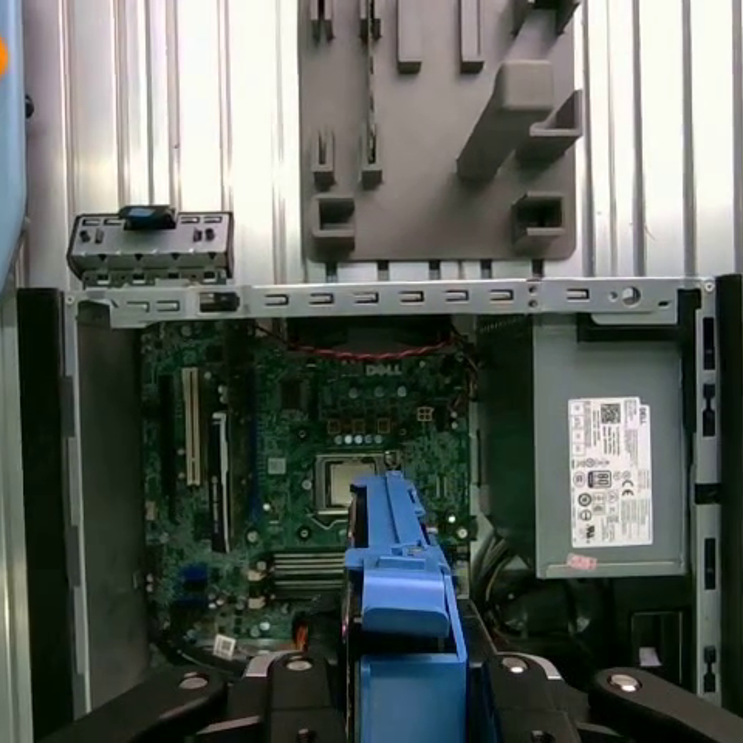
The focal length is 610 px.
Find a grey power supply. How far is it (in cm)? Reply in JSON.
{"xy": [606, 449], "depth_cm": 31.5}
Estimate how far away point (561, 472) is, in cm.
31.6
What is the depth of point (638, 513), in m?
0.316
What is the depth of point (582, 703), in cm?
10.8
